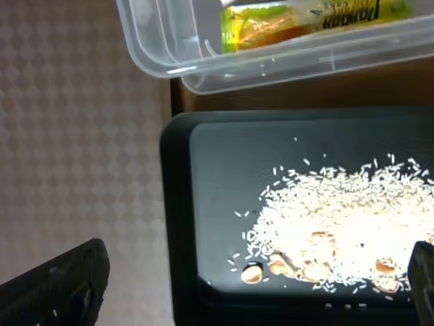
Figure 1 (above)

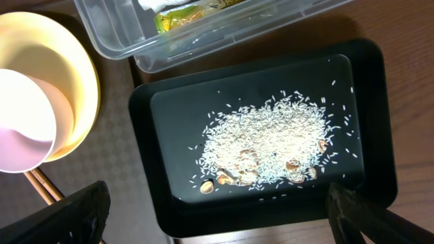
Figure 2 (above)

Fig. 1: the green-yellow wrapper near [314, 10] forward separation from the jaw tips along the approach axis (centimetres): 17
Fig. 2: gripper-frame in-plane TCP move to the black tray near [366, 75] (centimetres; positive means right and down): 16, -2
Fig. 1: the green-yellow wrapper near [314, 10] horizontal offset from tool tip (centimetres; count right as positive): 4
